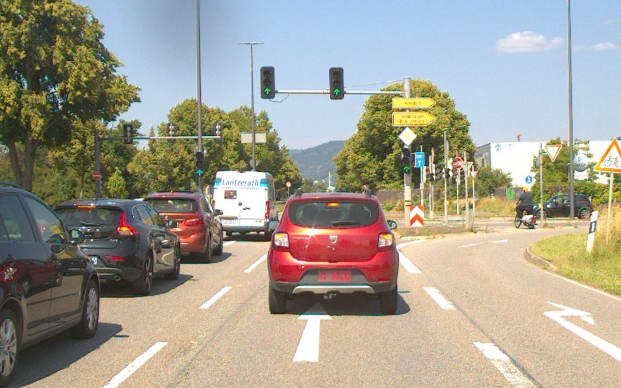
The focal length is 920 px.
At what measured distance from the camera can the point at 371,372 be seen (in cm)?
820

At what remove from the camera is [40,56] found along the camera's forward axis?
5918 cm

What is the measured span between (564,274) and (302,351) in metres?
10.1

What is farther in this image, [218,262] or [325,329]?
[218,262]

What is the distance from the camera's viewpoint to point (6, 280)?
7454 mm

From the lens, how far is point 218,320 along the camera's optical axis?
11502mm

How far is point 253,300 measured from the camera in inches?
541

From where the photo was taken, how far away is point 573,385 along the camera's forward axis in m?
7.48

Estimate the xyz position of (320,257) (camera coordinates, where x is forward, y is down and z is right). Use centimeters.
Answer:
(1176, 77, 12)

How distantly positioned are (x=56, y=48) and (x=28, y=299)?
54928mm

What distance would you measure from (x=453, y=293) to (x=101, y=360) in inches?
284

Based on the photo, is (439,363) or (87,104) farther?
(87,104)

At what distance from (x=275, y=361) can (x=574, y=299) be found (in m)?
6.64

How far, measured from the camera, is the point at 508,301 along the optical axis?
44.7ft

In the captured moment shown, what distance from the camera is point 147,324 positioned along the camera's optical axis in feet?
36.3

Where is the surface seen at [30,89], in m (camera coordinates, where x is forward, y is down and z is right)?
(62.71, -6.63, -18.65)

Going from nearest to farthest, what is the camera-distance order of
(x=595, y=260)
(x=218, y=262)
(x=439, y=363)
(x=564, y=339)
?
(x=439, y=363) < (x=564, y=339) < (x=595, y=260) < (x=218, y=262)

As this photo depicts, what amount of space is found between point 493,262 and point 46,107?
44.1 meters

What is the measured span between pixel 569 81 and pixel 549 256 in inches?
1275

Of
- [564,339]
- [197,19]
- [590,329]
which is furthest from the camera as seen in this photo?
[197,19]

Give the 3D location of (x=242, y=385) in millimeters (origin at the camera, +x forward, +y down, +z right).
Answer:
(7517, 1485, -550)

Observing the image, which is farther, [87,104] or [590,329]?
[87,104]

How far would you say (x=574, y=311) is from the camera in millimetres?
12266
